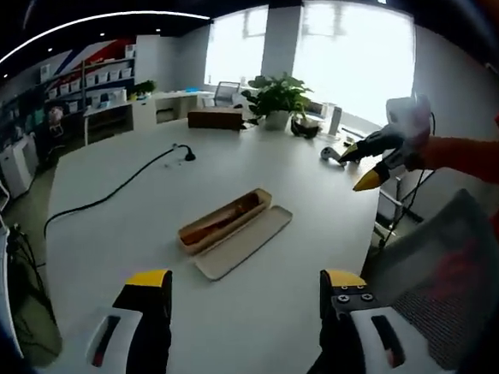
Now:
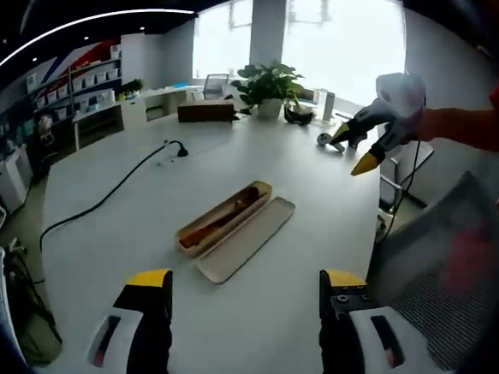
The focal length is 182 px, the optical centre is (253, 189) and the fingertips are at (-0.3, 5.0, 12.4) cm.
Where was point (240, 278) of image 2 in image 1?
[237, 276]
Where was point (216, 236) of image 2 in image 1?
[215, 236]
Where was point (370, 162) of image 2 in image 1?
[373, 178]
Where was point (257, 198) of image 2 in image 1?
[257, 205]
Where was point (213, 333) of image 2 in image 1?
[206, 326]
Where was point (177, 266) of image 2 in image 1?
[176, 262]
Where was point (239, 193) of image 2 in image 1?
[240, 199]
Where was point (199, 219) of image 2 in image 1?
[200, 220]
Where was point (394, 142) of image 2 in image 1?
[399, 161]
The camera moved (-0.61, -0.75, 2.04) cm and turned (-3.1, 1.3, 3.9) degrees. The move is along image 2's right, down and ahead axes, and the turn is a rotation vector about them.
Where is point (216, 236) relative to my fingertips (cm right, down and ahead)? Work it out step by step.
Match in image 1: (215, 236)
Lens distortion: small
Corrected for the turn = (215, 236) rotated by (3.1, -1.3, -3.9) degrees = (214, 228)
Disparity in y = 228 - 236 = -8 px, too small to triangulate
Estimated depth ~ 30.4 cm
Right of the camera ~ -6.5 cm
Down from the camera ~ 8.2 cm
Offset = (right, down, depth) - fingertips = (-6.5, 8.2, 30.4) - (-0.3, 5.0, 12.4) = (-6.2, 3.2, 18.0) cm
Would closing now pinch that exact spot? no
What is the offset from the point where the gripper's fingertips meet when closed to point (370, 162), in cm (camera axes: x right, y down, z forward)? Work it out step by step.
Match in image 1: (373, 178)
Lens distortion: too large to triangulate
Estimated depth ~ 23.7 cm
Right of the camera ~ 18.2 cm
Down from the camera ~ -4.2 cm
Offset = (right, down, depth) - fingertips = (18.2, -4.2, 23.7) - (-0.3, 5.0, 12.4) = (18.5, -9.2, 11.3) cm
Would closing now pinch that exact spot? no
